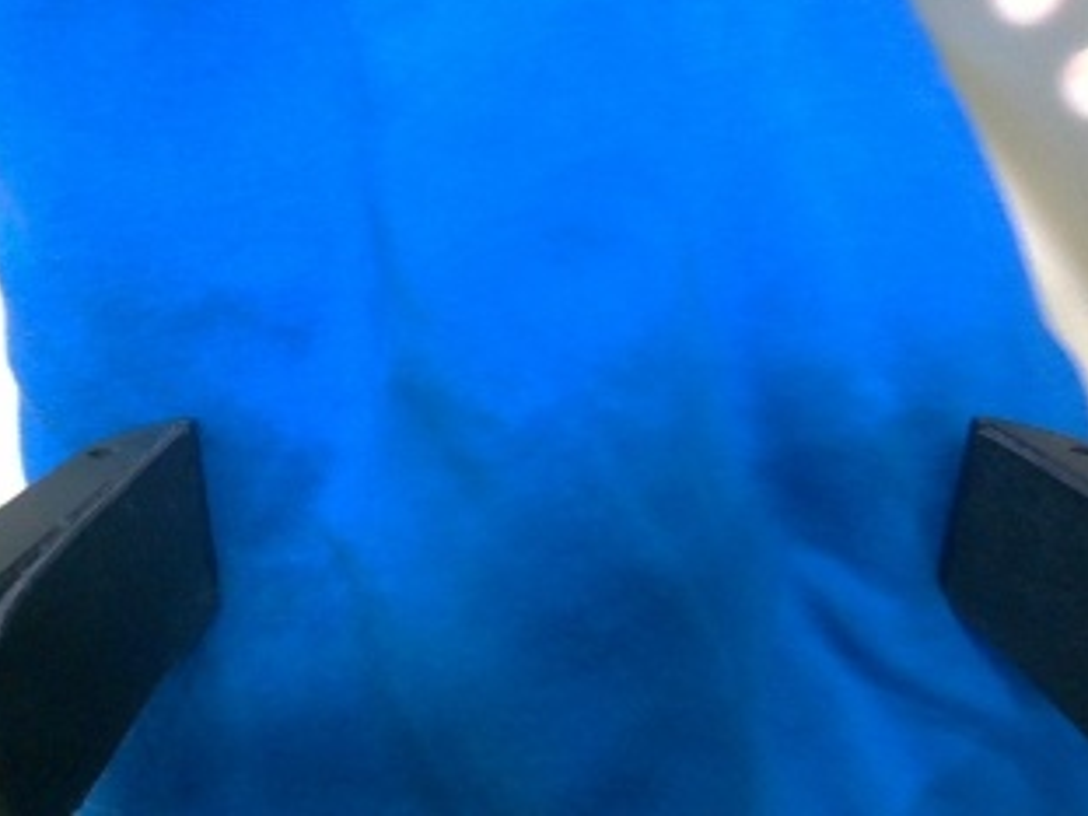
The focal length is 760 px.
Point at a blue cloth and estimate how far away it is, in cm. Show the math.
Position in the image: (540, 246)
Edge pixels: (22, 395), (1082, 395)
Span in pixels = 1082 - 22 = 1060 px
Real span: about 12.6 cm
Distance = focal length * real span / span in pixels = 760 * 12.6 / 1060 = 9.0 cm
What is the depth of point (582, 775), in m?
0.085
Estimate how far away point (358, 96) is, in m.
0.090
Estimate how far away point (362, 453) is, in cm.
8.8
